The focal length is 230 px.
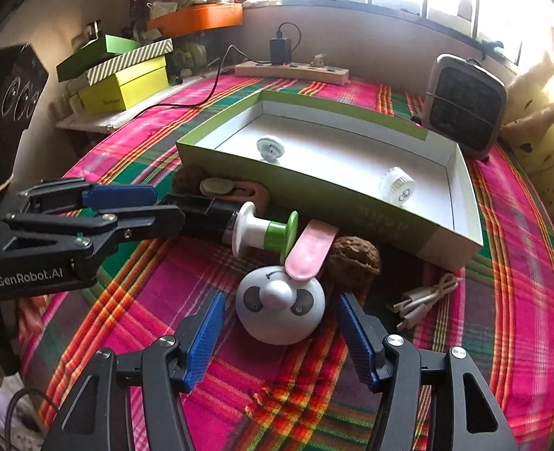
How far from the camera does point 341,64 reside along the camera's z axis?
0.49 meters

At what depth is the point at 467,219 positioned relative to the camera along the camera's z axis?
0.429 ft

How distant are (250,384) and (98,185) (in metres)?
0.16

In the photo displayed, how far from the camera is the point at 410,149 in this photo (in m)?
0.22

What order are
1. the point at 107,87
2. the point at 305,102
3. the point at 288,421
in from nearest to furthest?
the point at 288,421 < the point at 305,102 < the point at 107,87

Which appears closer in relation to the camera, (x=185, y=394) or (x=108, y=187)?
(x=185, y=394)

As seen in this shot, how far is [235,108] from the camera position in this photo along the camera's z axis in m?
0.22

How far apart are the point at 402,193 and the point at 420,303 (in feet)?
0.28

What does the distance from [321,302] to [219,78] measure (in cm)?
54.8

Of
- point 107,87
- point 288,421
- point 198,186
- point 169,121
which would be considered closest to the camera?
point 288,421

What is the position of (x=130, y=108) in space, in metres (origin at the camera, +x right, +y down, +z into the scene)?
(-0.327, -0.266, 0.392)

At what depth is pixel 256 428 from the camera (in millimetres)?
79

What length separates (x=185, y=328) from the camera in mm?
81

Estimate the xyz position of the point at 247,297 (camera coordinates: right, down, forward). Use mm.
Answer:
(-15, 35, 109)

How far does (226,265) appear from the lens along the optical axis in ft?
0.46

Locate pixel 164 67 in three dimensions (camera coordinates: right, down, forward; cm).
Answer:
(-27.6, -39.4, 42.4)

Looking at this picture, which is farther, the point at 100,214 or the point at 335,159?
the point at 335,159

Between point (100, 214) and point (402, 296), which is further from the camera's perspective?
point (402, 296)

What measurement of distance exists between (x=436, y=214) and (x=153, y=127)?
0.37 meters

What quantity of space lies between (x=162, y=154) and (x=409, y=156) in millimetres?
276

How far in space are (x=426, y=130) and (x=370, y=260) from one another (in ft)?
0.59

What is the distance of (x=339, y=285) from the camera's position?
0.426ft

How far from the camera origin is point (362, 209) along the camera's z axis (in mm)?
133
